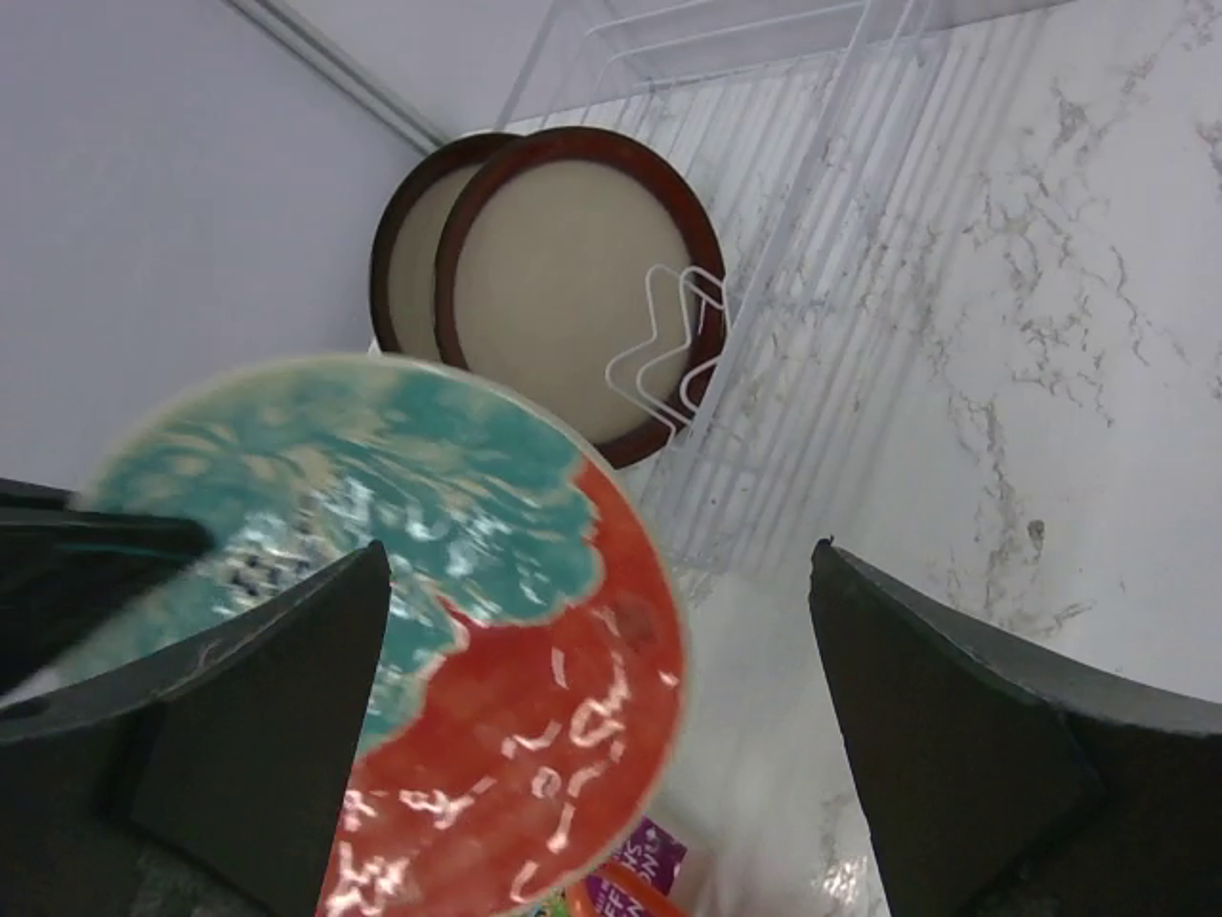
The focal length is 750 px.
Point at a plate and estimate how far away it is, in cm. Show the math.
Position in the image: (527, 696)
Opposite edges: (164, 413), (621, 833)
Size in the image = sqrt((621 - 164)^2 + (833 - 413)^2) = 621 px
Actual size: about 20.6 cm
Depth = focal length * actual size / size in the image = 750 * 20.6 / 621 = 24.9 cm
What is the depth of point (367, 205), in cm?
86.6
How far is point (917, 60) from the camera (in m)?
0.494
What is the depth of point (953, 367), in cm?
40.8
